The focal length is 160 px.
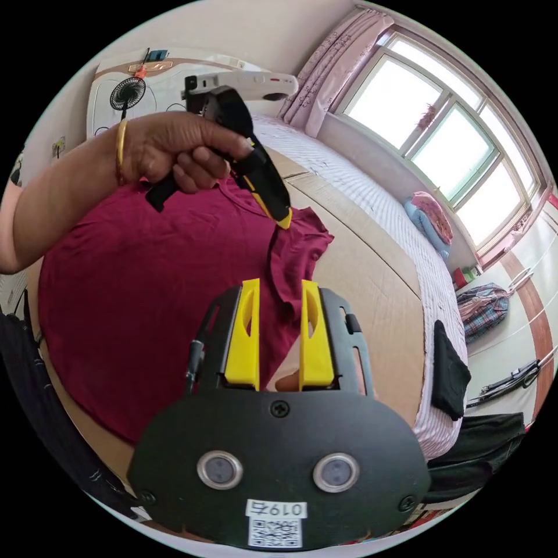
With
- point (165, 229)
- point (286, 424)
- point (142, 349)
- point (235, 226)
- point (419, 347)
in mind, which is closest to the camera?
point (286, 424)

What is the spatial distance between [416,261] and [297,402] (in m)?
1.343

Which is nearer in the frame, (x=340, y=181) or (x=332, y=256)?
(x=332, y=256)

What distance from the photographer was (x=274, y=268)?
13.41 inches

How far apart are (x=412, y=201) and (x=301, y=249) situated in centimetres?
226.3

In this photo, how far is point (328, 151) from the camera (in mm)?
1701

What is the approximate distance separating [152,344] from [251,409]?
0.810 ft

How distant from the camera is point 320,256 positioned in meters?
0.444

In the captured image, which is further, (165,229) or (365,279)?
(365,279)

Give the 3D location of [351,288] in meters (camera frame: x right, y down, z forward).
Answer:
(0.206, 0.014, 0.438)

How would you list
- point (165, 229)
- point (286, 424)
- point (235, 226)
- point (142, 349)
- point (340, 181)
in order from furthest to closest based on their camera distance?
point (340, 181)
point (235, 226)
point (165, 229)
point (142, 349)
point (286, 424)

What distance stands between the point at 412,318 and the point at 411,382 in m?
0.265

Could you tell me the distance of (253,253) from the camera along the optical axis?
1.152ft

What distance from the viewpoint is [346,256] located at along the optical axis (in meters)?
0.513

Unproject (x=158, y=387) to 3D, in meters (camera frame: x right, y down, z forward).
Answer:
(-0.179, 0.153, 0.170)

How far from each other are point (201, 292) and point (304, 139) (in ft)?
7.762

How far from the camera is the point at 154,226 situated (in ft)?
0.931

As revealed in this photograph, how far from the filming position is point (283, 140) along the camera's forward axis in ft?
3.960

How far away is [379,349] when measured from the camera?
36.5 cm

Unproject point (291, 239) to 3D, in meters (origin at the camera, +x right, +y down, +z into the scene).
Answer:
(0.031, -0.116, 0.414)

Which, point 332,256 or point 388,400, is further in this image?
point 332,256

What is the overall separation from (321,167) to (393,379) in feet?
4.734

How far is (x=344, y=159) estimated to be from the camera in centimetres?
183.9
